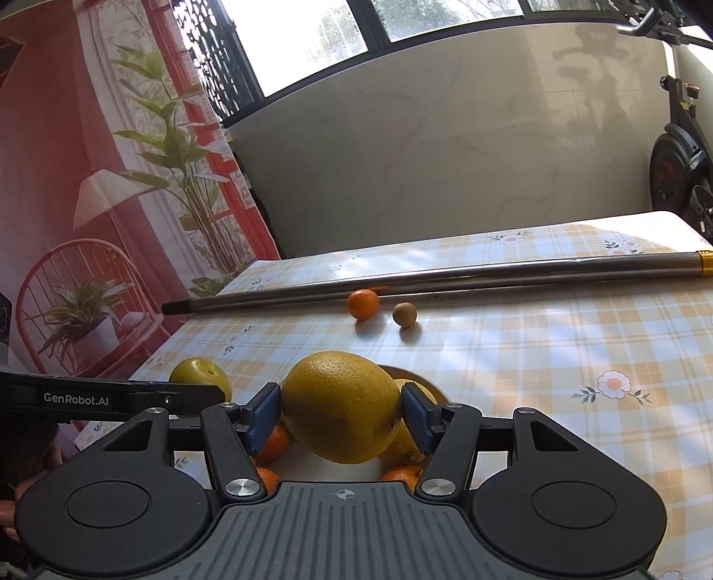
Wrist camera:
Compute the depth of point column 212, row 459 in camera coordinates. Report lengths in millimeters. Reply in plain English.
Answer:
The camera is 67 millimeters from point column 212, row 459.
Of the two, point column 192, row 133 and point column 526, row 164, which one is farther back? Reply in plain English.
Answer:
Point column 526, row 164, by depth.
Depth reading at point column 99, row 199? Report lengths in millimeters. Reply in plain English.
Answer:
802 millimeters from the camera.
